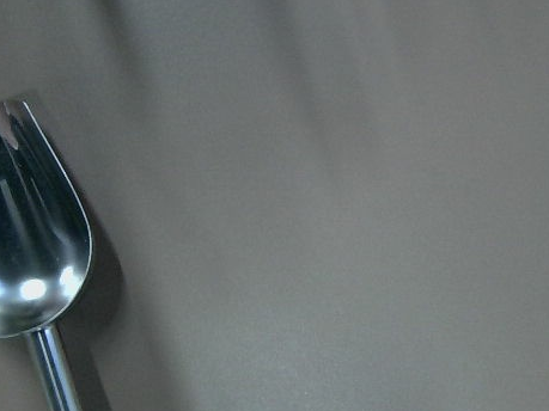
Check whether the distance from the camera to the spot at pixel (422, 287) is below 60 cm. (Y/N) Answer: Y
Does the metal scoop located at (2, 221) lie beyond 20 cm of the camera? (Y/N) Answer: Y
Estimate the distance that separates the metal scoop located at (2, 221) and the spot at pixel (422, 287). Measure in cm. Digits only. Answer: 27.0
If I drew a straight line from the spot at pixel (142, 56) to the spot at pixel (111, 363), how long would it be? Measure in cm. Digits only. Answer: 20.3
